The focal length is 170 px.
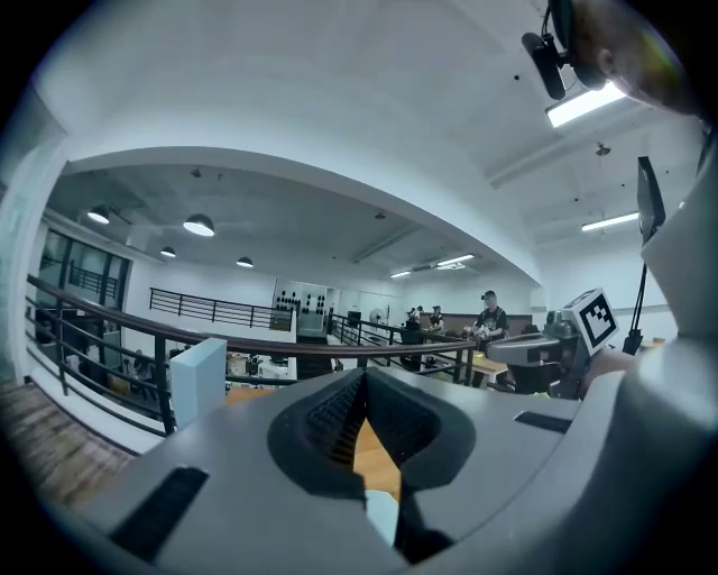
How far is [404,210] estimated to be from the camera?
4.410 ft

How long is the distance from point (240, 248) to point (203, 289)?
1.790m

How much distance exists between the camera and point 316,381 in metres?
0.085

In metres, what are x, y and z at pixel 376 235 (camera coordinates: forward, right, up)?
(4.410, 0.435, 1.351)

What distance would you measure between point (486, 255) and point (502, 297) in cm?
279.2

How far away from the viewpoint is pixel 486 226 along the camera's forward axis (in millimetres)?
1787

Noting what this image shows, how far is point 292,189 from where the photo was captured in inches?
107.31

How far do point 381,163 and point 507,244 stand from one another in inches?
88.20

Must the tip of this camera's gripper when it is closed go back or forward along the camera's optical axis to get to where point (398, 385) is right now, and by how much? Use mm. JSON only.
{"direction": "back", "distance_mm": 30}

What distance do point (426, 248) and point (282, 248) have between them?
14.562 feet

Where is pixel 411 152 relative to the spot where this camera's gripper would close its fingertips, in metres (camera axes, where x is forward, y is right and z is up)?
(1.272, 0.497, 1.377)

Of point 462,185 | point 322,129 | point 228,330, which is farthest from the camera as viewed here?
point 228,330

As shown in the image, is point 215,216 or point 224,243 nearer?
point 215,216

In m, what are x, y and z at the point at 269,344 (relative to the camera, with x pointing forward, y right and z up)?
(0.839, -0.497, -0.323)

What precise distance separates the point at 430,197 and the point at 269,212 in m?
3.517

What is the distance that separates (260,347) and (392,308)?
5.158 metres

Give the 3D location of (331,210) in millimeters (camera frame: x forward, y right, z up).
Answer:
(3412, -612, 1607)

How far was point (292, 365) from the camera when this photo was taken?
3.562 m

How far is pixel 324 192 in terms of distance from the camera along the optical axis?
9.305 ft

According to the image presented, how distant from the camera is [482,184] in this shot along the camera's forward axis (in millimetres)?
1969

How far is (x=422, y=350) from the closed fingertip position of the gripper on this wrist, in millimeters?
1291

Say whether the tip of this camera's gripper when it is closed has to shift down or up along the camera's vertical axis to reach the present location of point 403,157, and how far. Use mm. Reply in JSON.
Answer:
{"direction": "up", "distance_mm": 1232}

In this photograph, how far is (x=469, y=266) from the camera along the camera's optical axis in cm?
445.0

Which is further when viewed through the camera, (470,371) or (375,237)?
(375,237)

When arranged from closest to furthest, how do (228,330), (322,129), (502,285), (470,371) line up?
1. (322,129)
2. (470,371)
3. (502,285)
4. (228,330)

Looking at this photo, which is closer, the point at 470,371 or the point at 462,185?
the point at 470,371

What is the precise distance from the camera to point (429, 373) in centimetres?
126.5
